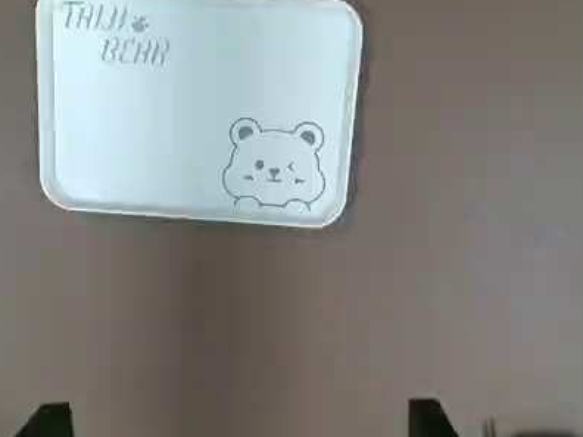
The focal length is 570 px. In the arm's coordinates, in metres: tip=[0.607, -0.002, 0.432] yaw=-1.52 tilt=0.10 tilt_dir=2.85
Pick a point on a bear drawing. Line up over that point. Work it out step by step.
Bear drawing: at (273, 171)
Going straight down, the gripper lands at: (284, 168)
Offset right in the image ≈ -0.011 m
Offset up in the image ≈ -0.002 m
Image right, in the arm's axes = (cos(yaw), sin(yaw)) = (cos(-1.52), sin(-1.52)) = (0.051, -0.999)
Image up, in the arm's axes = (-sin(yaw), cos(yaw)) = (0.999, 0.051)
Move = offset right * image right + offset up * image up = -0.011 * (0.051, -0.999) + (-0.002) * (0.999, 0.051) = (-0.003, 0.011) m
Target = tip + move = (0.607, -0.002) + (-0.003, 0.011) = (0.604, 0.009) m
Distance to move = sqrt((-0.003)^2 + 0.011^2) = 0.011 m
Lined up before the move (within 0.02 m)? 0.011 < 0.02, so yes
